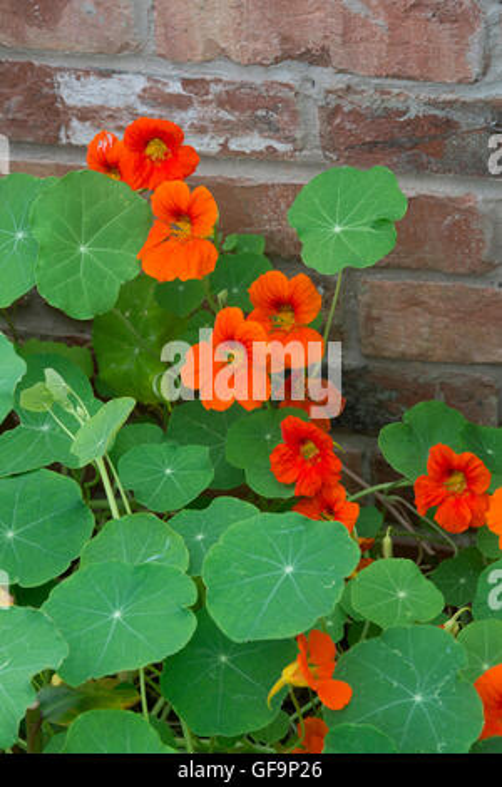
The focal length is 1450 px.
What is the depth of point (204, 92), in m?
1.112
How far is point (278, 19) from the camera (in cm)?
107.4
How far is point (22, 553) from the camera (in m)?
0.990
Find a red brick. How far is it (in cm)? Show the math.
Location: (442, 236)
Opposite edges: (379, 263), (491, 230)
Apparent span = √((491 - 379)² + (263 - 230)²) = 117 px
Physical span ≈ 8.8 cm
Depth = focal length · physical span / apparent span = 1450 · 8.8 / 117 = 109.1 cm
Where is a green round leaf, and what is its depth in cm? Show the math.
Location: (276, 575)
Opposite edges: (208, 605), (352, 541)
Apparent span = √((352 - 208)² + (605 - 541)²) = 158 px
Physical span ≈ 9.7 cm
Depth = focal length · physical span / apparent span = 1450 · 9.7 / 158 = 89.0 cm
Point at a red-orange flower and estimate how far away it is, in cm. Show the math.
Location: (230, 364)
Opposite edges: (221, 409), (238, 308)
Apparent span = √((238 - 221)² + (409 - 308)²) = 102 px
Physical span ≈ 7.2 cm
Depth = focal length · physical span / apparent span = 1450 · 7.2 / 102 = 102.4 cm
